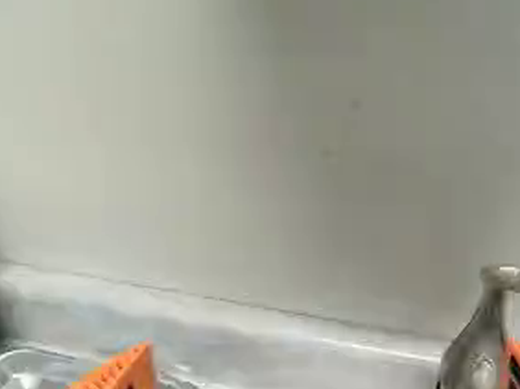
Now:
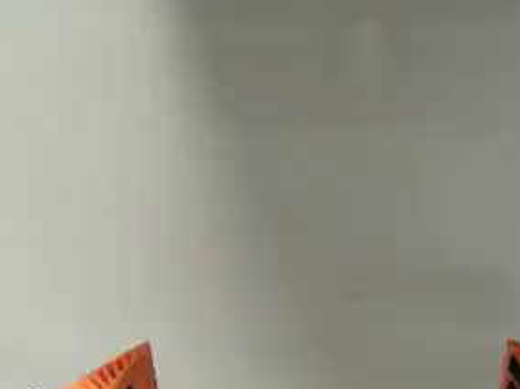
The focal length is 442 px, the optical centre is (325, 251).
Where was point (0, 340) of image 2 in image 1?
[30, 188]
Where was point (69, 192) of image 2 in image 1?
[89, 19]
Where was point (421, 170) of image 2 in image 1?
out of view
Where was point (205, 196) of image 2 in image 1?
[215, 11]
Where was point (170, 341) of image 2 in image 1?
[186, 174]
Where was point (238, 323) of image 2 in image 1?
[247, 148]
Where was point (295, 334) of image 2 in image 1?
[299, 155]
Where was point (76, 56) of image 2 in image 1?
out of view
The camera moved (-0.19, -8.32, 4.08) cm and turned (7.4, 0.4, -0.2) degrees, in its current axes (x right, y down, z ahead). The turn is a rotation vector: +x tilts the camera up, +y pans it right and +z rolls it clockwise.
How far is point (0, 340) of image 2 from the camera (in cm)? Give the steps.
In image 1: (30, 188)
Lens distortion: small
Without the rotation = (30, 188) rotated by (-7.4, -0.4, 0.2) degrees = (29, 244)
Shift in y = 244 - 340 = -96 px
Pixels from centre = 244 - 251 = -7 px
Depth = (focal length × move down - pixels from centre × move ahead) / shift = (442 × (-8.32) - (-7) × 4.08) / (-96) = (-3677.44 - (-28.56)) / (-96) = -3648.88 / (-96) = 38.0 cm
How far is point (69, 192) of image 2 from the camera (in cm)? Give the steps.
In image 1: (89, 19)
Lens distortion: small
Without the rotation = (89, 19) rotated by (-7.4, -0.4, 0.2) degrees = (99, 86)
Shift in y = 86 - 192 = -106 px
Pixels from centre = 86 - 251 = -165 px
Depth = (focal length × move down - pixels from centre × move ahead) / shift = (442 × (-8.32) - (-165) × 4.08) / (-106) = (-3677.44 - (-673.2)) / (-106) = -3004.24 / (-106) = 28.3 cm
